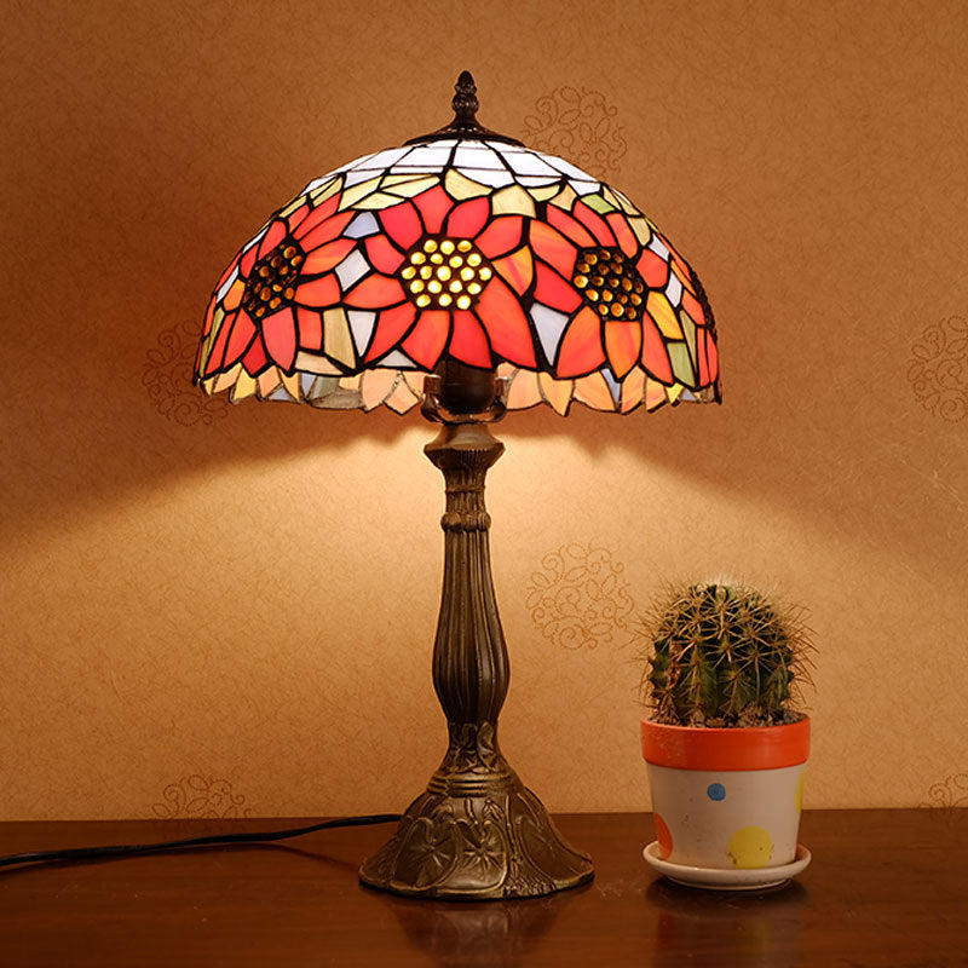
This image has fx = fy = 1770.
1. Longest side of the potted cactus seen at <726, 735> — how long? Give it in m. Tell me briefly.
Approximately 0.178 metres.
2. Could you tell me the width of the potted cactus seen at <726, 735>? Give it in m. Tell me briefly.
Probably around 0.096 metres.
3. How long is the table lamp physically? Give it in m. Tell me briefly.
Around 0.461 metres long.
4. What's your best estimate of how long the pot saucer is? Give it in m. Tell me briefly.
close to 0.089 metres
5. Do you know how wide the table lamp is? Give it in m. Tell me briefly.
Best guess: 0.287 metres.
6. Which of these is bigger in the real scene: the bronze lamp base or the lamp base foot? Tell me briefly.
The bronze lamp base wins.
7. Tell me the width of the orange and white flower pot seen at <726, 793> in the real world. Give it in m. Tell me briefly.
Probably around 0.088 metres.
